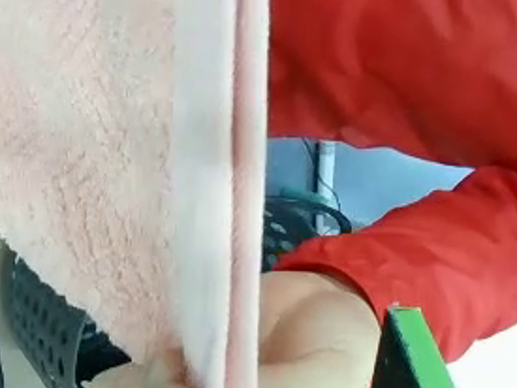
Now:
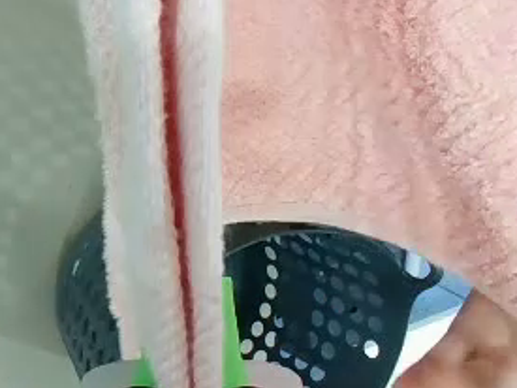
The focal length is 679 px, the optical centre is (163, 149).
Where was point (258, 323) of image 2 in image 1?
hidden
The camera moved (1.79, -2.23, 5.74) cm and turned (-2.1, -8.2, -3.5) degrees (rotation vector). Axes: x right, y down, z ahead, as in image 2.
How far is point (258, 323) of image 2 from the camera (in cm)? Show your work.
Same point in image 1: hidden, so can't triangulate
Depth by eye ≈ 63.3 cm
